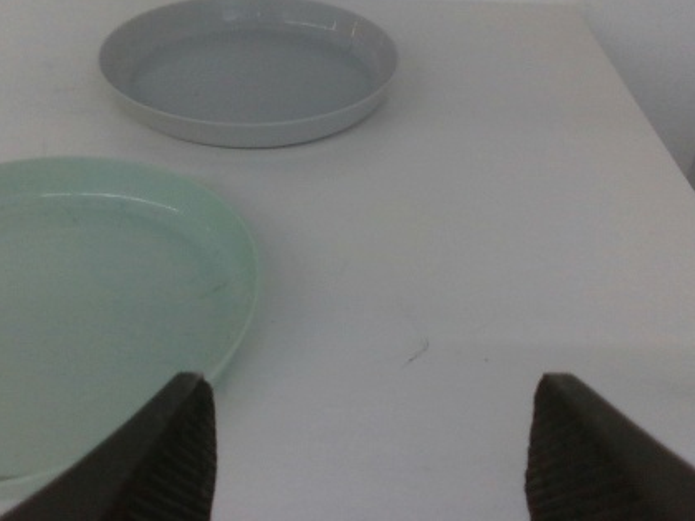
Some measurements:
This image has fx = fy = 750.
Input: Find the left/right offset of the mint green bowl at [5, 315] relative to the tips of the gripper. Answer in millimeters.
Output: 142 millimeters left.
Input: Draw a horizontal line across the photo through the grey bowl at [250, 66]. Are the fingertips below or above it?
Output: Below.
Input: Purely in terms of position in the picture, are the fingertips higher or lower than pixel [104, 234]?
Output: Lower.
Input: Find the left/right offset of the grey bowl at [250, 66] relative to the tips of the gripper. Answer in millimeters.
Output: 66 millimeters left.
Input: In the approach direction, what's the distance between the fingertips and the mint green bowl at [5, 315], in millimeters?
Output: 174 millimeters.
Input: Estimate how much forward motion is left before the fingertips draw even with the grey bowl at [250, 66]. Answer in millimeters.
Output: 411 millimeters.
